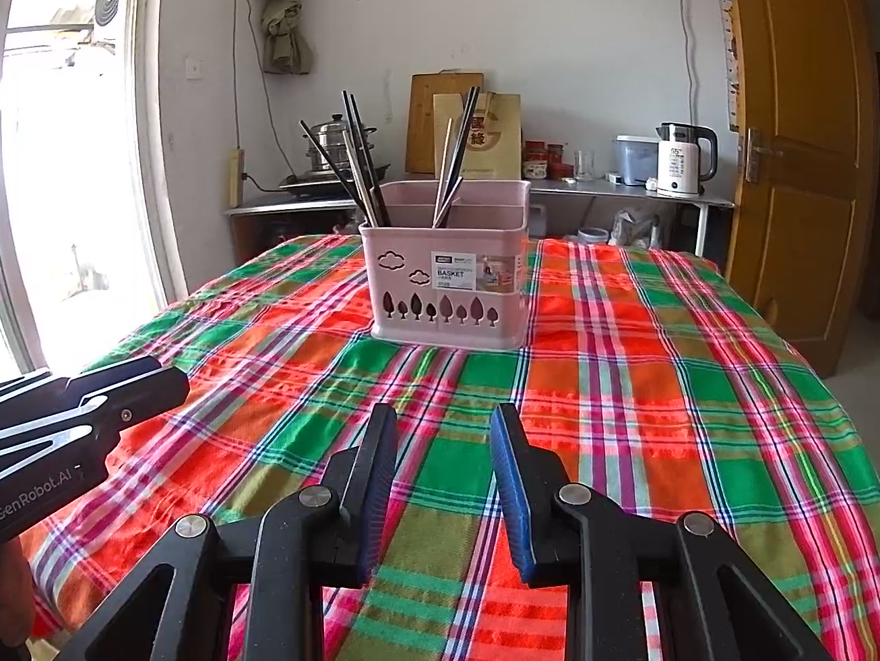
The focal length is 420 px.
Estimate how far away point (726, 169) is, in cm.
139.7
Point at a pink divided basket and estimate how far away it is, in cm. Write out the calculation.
Pixel: (441, 287)
Edges: (366, 264), (525, 265)
Apparent size = √((525 − 366)² + (265 − 264)²) = 159 px
Actual size ≈ 14.3 cm
Distance from the camera = focal length × actual size ÷ apparent size = 420 × 14.3 ÷ 159 = 37.8 cm
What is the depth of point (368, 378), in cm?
33.6
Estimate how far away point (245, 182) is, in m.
1.521
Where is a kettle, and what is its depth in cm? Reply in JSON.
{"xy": [680, 175], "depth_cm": 108.3}
